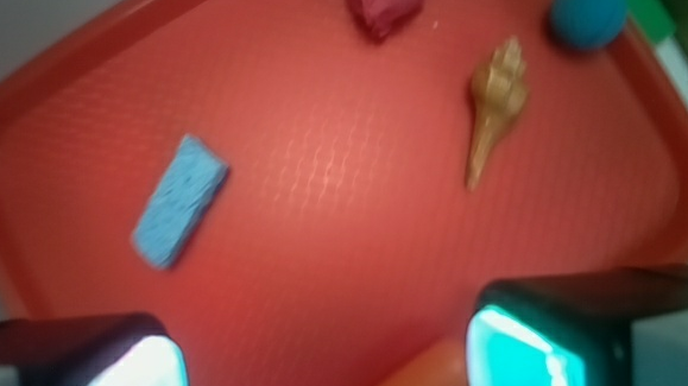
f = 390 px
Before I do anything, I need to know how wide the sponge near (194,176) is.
Approx. 2.7 cm
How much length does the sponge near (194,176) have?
Approx. 6.5 cm
